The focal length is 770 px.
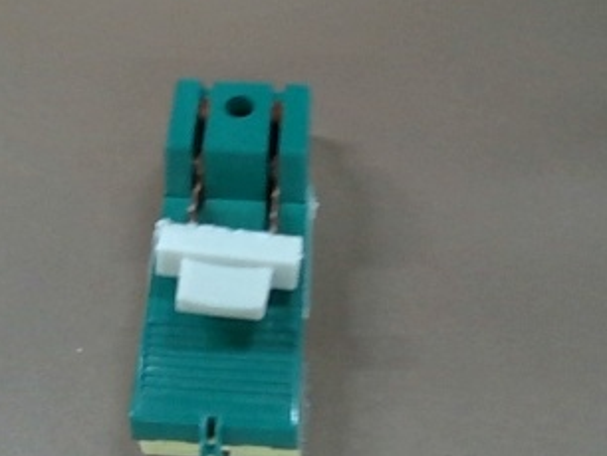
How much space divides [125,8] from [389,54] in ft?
0.361

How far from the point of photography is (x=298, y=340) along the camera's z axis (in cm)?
19.9

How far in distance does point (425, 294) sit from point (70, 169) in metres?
0.128

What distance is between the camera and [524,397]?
0.225 metres

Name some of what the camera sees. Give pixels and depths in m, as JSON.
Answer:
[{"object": "smooth white plastic lever", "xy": [223, 266], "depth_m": 0.195}]

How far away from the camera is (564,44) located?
31.0 cm

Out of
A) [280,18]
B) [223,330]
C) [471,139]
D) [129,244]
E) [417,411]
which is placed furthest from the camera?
[280,18]

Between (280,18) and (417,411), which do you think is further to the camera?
(280,18)

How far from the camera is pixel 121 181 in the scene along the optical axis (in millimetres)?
263

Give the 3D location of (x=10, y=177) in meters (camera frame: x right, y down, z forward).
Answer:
(-0.102, -0.018, 0.262)

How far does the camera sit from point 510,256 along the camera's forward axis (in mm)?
252

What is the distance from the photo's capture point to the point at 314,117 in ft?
0.932

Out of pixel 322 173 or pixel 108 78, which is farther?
pixel 108 78

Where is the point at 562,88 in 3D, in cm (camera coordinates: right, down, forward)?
(9.8, -5.3, 29.6)

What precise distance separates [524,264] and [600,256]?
0.025 meters

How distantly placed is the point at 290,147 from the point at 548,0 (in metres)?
0.168

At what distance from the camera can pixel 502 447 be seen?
21.6 centimetres

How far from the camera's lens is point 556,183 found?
10.62 inches
